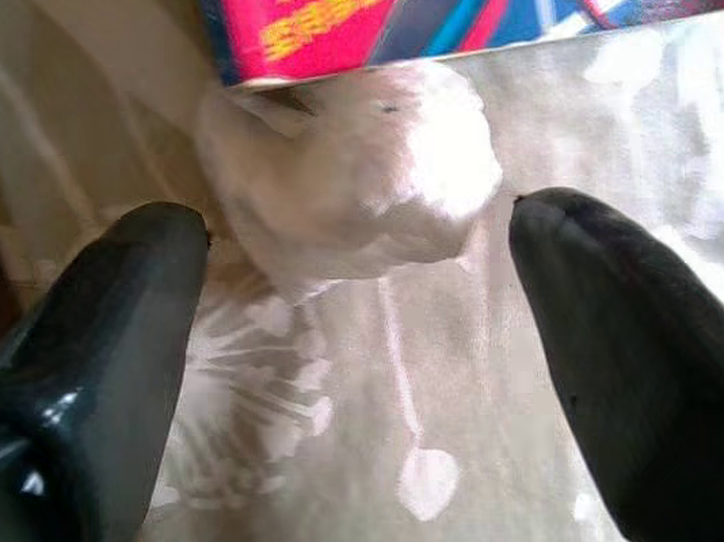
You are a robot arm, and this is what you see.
Pixel <658, 83> is how far from the camera?

about 136 millimeters

What's the depth of the crumpled white wad seen at <351, 182> in this frame?

about 91 millimeters

I need to know: is pixel <384, 190> nearer the camera than pixel <679, 342> is? (yes/no)

no

